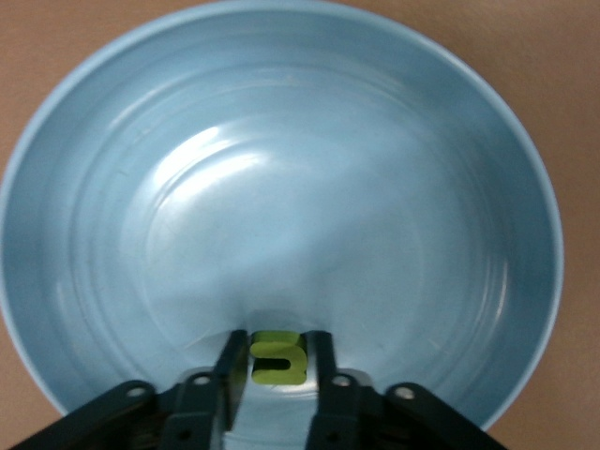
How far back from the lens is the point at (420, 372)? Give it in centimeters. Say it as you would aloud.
sixteen centimetres
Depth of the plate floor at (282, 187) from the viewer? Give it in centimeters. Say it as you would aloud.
fourteen centimetres
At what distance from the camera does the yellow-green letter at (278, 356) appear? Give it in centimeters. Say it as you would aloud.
fifteen centimetres
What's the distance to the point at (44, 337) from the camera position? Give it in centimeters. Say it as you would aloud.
fourteen centimetres
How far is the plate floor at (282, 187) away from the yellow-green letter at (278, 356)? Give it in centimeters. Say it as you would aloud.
seven centimetres
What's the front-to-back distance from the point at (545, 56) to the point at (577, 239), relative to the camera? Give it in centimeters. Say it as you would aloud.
two centimetres
